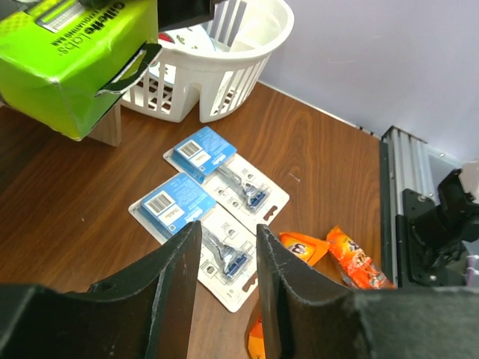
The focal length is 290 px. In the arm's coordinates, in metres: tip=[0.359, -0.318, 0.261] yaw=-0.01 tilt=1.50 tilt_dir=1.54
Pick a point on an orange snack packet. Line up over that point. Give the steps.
Orange snack packet: pixel (356, 265)
Going straight down, the gripper lands at: (182, 327)
Gap right in the picture ~ 0.238 m
Gap up in the picture ~ 0.088 m
Picture right, in the arm's axes = (cos(yaw), sin(yaw)) = (cos(-0.01), sin(-0.01)) = (1.000, -0.010)
Picture up, in the arm's axes = (-sin(yaw), cos(yaw)) = (0.010, 1.000)
Move = gap right * picture right + gap up * picture up = 0.238 * (1.000, -0.010) + 0.088 * (0.010, 1.000) = (0.239, 0.086) m
New position = tip + move = (0.359, -0.318) + (0.239, 0.086) = (0.598, -0.232) m
Distance to move = sqrt(0.239**2 + 0.086**2) = 0.254 m
Lined up before the move (within 0.02 m)? 0.254 >= 0.02, so no
